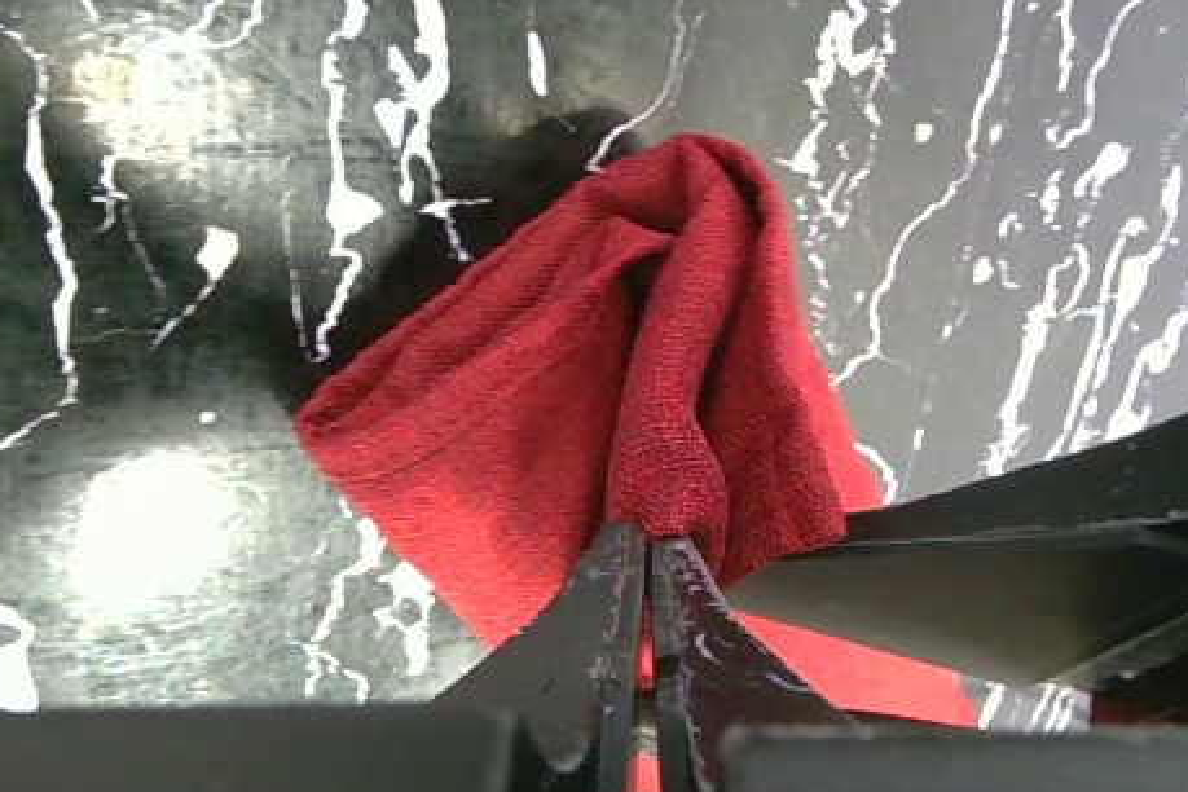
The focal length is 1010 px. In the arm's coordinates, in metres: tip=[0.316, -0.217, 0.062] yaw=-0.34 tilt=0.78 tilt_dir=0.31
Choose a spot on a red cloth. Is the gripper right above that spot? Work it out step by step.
Red cloth: pixel (619, 368)
Spot straight below the gripper: (593, 507)
Gap right in the image ≈ 0.008 m
Gap up in the image ≈ 0.020 m
Image right, in the arm's axes = (cos(yaw), sin(yaw)) = (cos(-0.34), sin(-0.34)) = (0.943, -0.333)
Image up, in the arm's axes = (-sin(yaw), cos(yaw)) = (0.333, 0.943)
Move = gap right × image right + gap up × image up = 0.008 × (0.943, -0.333) + 0.020 × (0.333, 0.943) = (0.014, 0.016) m
New position = tip + move = (0.316, -0.217) + (0.014, 0.016) = (0.330, -0.201) m
Distance to move = √(0.014² + 0.016²) = 0.021 m
Lined up (within 0.02 m)? 0.021 ≥ 0.02, so no
